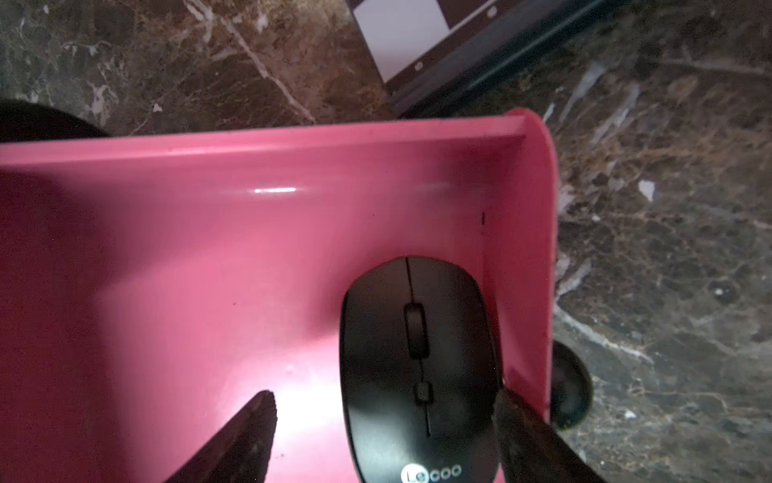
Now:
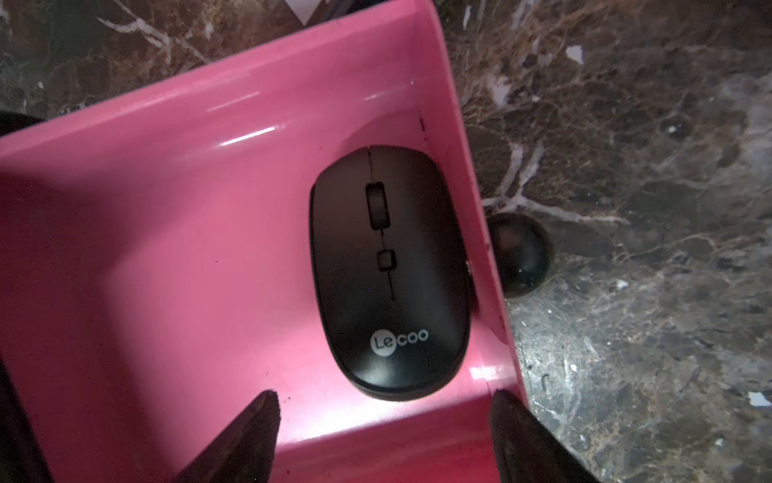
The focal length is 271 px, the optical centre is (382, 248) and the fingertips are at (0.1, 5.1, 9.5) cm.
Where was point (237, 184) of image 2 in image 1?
[271, 227]
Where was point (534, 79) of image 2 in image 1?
[599, 199]
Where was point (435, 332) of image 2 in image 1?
[468, 469]
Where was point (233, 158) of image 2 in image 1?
[269, 204]
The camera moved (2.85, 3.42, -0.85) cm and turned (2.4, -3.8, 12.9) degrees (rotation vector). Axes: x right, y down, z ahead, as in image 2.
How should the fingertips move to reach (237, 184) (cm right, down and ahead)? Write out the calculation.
Match in image 1: (271, 227)
Lens distortion: small
Without the rotation = (271, 227) rotated by (-2.4, 3.8, -12.9) degrees = (291, 261)
Parallax in y = 261 - 184 = 77 px
Pixels from centre = 261 - 248 = 13 px
Depth = (focal length × move down - pixels from centre × move ahead) / parallax = (271 × 3.42 - 13 × (-0.85)) / 77 = (926.82 - (-11.05)) / 77 = 937.87 / 77 = 12.2 cm
Right of the camera ≈ -6.5 cm
Down from the camera ≈ -2.7 cm
Offset = (right, down, depth) - fingertips = (-6.5, -2.7, 12.2) - (0.1, 5.1, 9.5) = (-6.6, -7.8, 2.7) cm
Would the fingertips close on that exact spot? no
